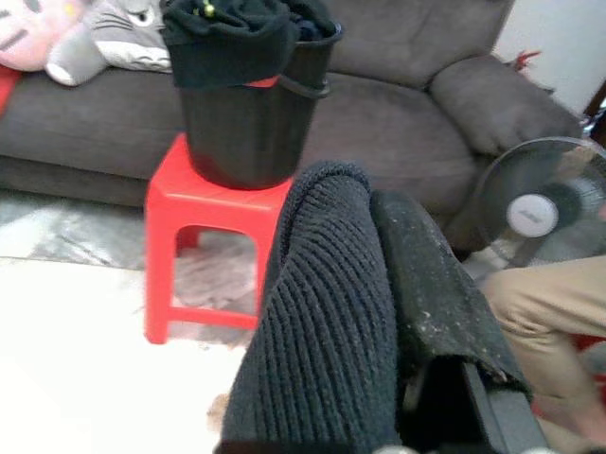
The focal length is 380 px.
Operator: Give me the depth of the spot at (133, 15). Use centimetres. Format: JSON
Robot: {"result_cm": 96.2}
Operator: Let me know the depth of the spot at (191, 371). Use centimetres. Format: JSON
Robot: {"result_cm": 90.3}
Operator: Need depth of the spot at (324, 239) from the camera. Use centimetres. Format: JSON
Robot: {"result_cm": 6.4}
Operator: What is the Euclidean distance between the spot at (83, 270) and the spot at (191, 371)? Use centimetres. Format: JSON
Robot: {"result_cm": 44.9}
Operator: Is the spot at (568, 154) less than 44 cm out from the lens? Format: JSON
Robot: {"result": false}
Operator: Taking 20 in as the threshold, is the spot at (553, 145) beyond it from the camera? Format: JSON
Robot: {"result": true}
